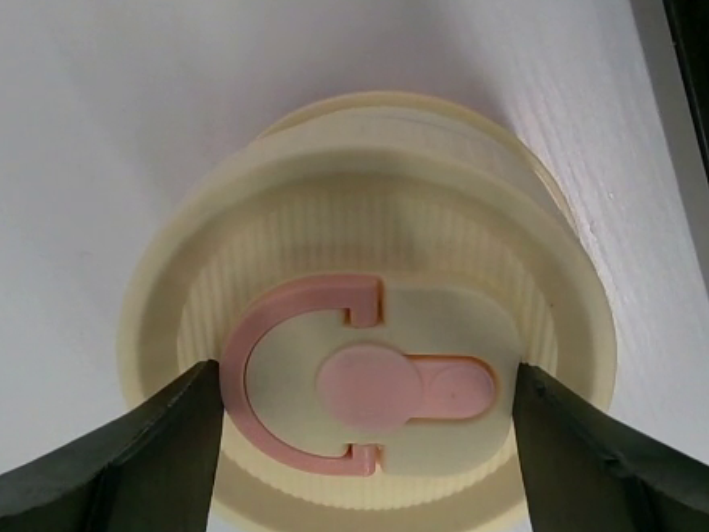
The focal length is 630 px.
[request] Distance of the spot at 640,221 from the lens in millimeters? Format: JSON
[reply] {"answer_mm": 212}
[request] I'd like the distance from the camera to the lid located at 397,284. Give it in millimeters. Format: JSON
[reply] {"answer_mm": 137}
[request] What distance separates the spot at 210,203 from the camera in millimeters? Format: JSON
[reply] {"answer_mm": 136}
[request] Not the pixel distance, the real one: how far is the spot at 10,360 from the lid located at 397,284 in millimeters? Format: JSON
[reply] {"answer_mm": 190}
